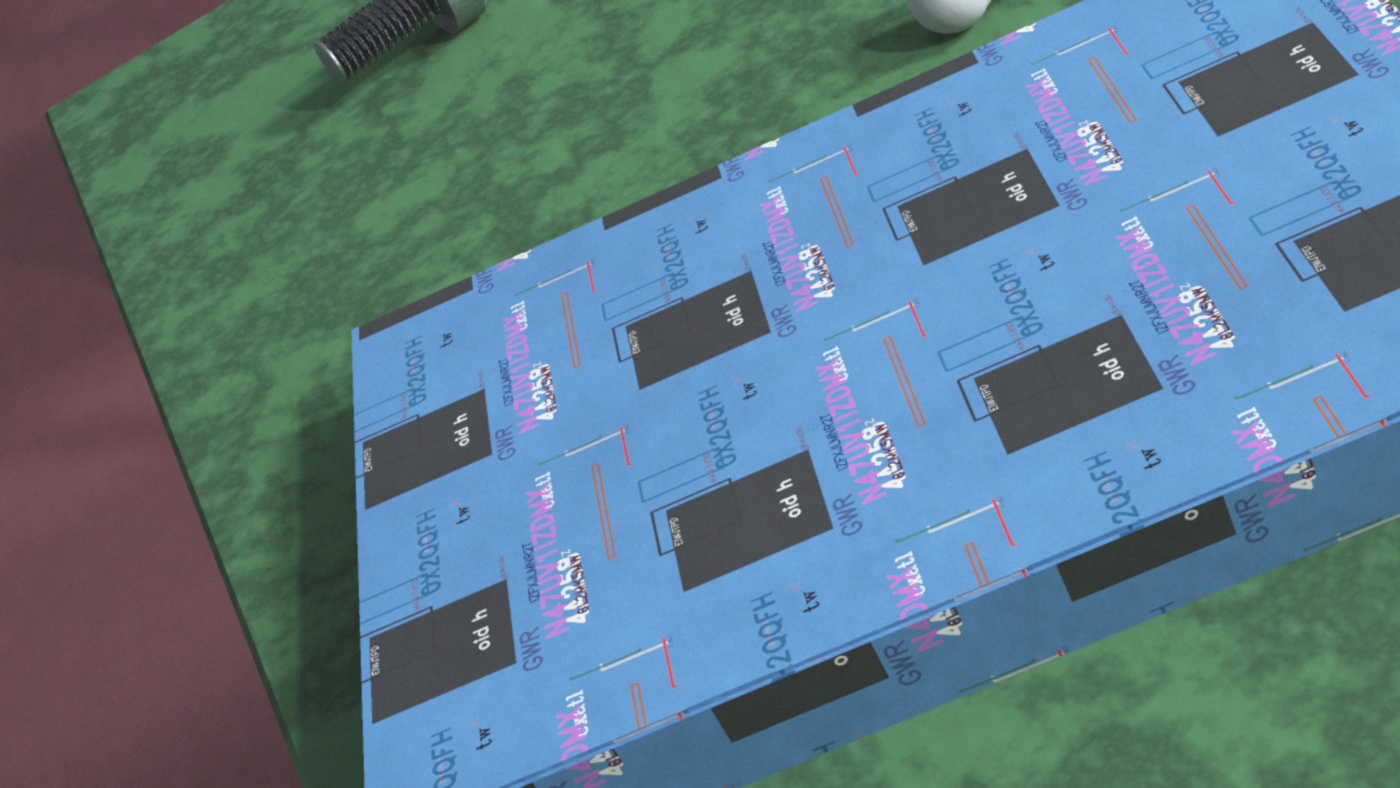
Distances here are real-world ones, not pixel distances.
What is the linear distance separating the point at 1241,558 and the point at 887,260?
10.8 centimetres

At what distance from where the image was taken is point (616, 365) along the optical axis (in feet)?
1.459

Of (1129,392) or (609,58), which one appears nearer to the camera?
(1129,392)

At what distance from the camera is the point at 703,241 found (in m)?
0.466

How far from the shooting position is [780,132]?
530 mm

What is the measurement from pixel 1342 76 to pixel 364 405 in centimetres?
22.2

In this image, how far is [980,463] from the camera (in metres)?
0.377

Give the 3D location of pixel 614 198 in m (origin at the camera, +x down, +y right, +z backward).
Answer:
(-0.051, -0.022, -0.539)

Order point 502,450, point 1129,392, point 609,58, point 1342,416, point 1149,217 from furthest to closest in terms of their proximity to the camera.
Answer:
point 609,58
point 502,450
point 1149,217
point 1129,392
point 1342,416

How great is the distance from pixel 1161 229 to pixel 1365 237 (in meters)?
0.041

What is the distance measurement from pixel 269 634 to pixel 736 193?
14.4cm

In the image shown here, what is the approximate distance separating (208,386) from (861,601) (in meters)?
0.249

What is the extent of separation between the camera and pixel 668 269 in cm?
46.4

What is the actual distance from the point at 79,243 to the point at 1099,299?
1.883 m

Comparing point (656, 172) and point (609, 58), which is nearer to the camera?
point (656, 172)

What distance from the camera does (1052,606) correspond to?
1.177 feet

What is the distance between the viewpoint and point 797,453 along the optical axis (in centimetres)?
40.0

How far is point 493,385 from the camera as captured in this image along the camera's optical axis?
45.8cm

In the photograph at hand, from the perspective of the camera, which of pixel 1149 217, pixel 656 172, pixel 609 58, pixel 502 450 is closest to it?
pixel 1149 217

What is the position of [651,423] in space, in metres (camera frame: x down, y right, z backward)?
(0.006, -0.010, -0.425)

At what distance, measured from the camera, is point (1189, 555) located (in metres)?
0.356

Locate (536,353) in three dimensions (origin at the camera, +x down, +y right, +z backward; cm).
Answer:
(-0.9, -3.6, -46.0)

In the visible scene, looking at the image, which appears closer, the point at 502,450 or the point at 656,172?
the point at 502,450
